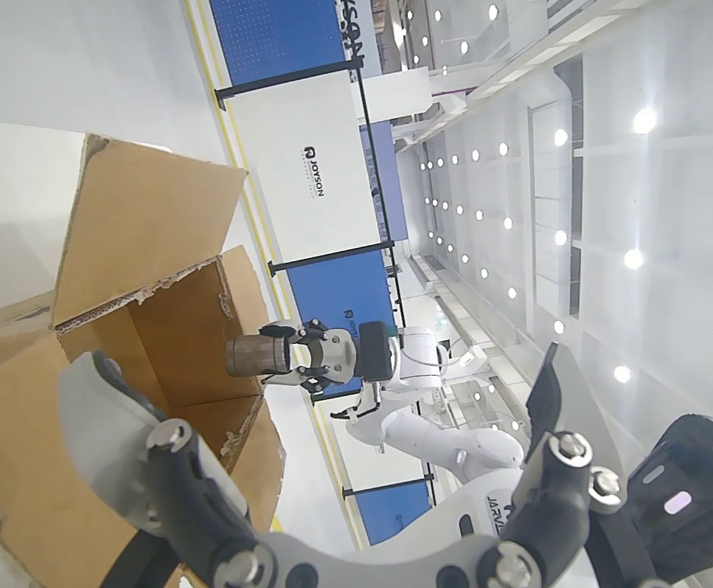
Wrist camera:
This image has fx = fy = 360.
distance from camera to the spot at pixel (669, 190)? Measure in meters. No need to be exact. I'd say 4.41 m.
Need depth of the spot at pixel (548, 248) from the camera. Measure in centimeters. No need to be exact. I'd estimate 671 cm.
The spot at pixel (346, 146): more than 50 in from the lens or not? Yes
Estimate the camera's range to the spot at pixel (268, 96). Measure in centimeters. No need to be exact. Roughly 280 cm.
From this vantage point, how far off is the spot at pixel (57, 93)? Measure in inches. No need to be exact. I'd estimate 48 in.
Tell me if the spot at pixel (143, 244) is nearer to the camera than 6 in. No
